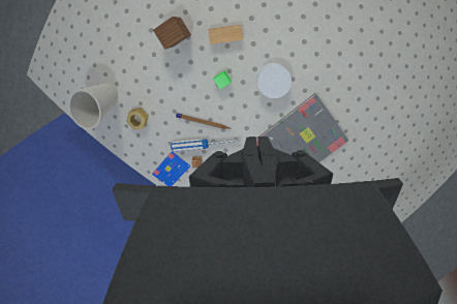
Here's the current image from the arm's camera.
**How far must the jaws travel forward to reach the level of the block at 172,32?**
25.7 cm

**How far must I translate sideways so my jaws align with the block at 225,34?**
left: 3.4 cm

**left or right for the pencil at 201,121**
left

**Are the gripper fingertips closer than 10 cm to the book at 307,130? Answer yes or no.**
no

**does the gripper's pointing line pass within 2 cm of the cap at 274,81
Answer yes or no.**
no

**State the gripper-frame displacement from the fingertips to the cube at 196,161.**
left: 10.1 cm; down: 19.4 cm; forward: 28.8 cm

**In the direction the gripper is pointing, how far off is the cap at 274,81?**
27.8 cm

